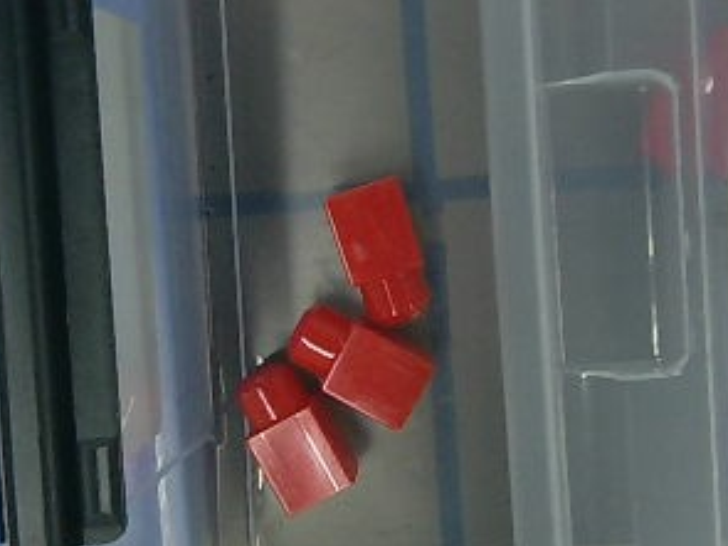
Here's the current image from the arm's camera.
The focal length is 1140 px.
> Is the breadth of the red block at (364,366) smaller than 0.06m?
Yes
